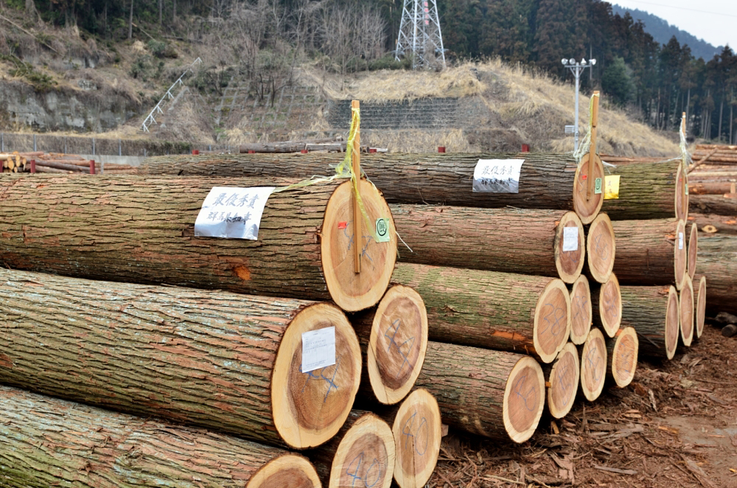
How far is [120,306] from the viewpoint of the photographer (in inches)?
118

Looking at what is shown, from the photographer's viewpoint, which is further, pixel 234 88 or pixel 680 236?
pixel 234 88

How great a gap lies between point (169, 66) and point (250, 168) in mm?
35364

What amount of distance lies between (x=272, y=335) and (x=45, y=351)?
1.44m

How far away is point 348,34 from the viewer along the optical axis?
44.8m

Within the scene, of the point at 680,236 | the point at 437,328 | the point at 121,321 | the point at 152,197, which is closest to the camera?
the point at 121,321

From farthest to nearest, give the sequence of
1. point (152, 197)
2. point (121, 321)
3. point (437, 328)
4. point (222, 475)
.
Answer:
1. point (437, 328)
2. point (152, 197)
3. point (121, 321)
4. point (222, 475)

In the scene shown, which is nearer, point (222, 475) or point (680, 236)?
point (222, 475)

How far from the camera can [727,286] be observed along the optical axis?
779 cm

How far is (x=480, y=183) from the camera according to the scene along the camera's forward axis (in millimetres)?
5250

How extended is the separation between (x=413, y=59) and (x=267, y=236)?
128ft

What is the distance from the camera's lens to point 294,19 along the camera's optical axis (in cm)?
5022

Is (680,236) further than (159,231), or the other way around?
(680,236)

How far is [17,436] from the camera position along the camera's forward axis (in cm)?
288

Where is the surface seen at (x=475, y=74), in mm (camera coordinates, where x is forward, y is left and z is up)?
(34906, -6287, 9959)

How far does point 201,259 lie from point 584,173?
336 cm

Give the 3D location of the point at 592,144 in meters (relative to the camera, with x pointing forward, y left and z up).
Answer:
(4.90, -1.84, 0.82)

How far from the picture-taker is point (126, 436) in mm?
2662

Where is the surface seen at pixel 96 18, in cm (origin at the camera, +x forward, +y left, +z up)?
(3816, 1740, 1443)

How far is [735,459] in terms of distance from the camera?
454 centimetres

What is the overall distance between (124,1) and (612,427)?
44327 mm

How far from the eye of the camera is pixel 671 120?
64.9m

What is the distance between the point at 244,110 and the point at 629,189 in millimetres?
31112
